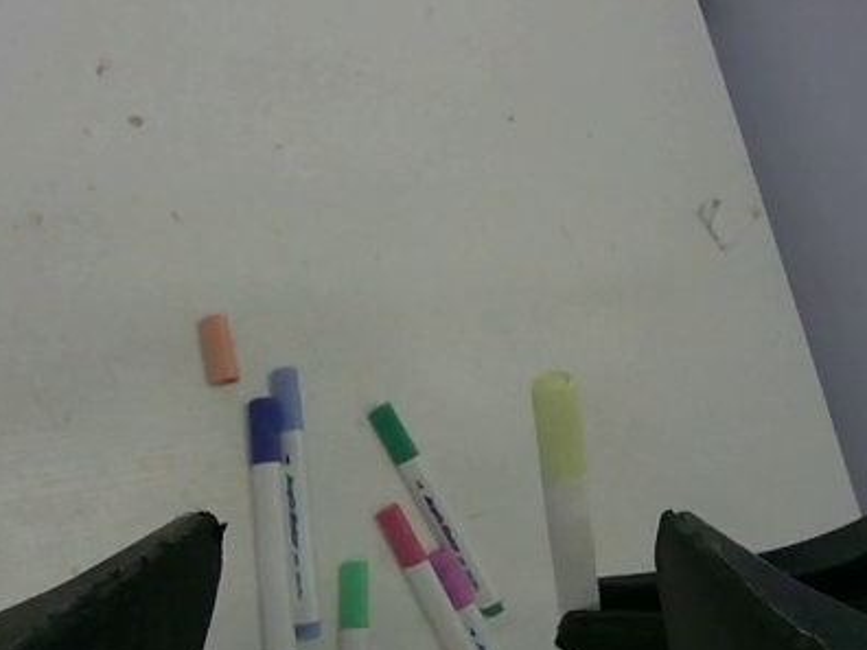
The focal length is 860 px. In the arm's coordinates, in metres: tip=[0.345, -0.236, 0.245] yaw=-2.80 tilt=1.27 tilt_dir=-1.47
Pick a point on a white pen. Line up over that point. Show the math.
White pen: pixel (445, 563)
Going straight down, the gripper lands at: (94, 619)
Offset right in the picture ≈ 0.160 m
Offset up in the picture ≈ 0.035 m
Picture right, in the arm's axes = (cos(yaw), sin(yaw)) = (cos(-2.80), sin(-2.80)) = (-0.942, -0.335)
Picture up, in the arm's axes = (-sin(yaw), cos(yaw)) = (0.335, -0.942)
Move = offset right × picture right + offset up × picture up = 0.160 × (-0.942, -0.335) + 0.035 × (0.335, -0.942) = (-0.139, -0.087) m
New position = tip + move = (0.345, -0.236) + (-0.139, -0.087) = (0.206, -0.323) m
Length of the move = √((-0.139)² + (-0.087)²) = 0.164 m
Lined up before moving (within 0.02 m)? 0.164 ≥ 0.02, so no
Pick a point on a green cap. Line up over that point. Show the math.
Green cap: pixel (386, 421)
Going straight down, the gripper lands at: (94, 619)
Offset right in the picture ≈ 0.123 m
Offset up in the picture ≈ 0.102 m
Picture right, in the arm's axes = (cos(yaw), sin(yaw)) = (cos(-2.80), sin(-2.80)) = (-0.942, -0.335)
Picture up, in the arm's axes = (-sin(yaw), cos(yaw)) = (0.335, -0.942)
Move = offset right × picture right + offset up × picture up = 0.123 × (-0.942, -0.335) + 0.102 × (0.335, -0.942) = (-0.082, -0.137) m
New position = tip + move = (0.345, -0.236) + (-0.082, -0.137) = (0.263, -0.373) m
Length of the move = √((-0.082)² + (-0.137)²) = 0.160 m
Lined up before moving (within 0.02 m)? 0.160 ≥ 0.02, so no
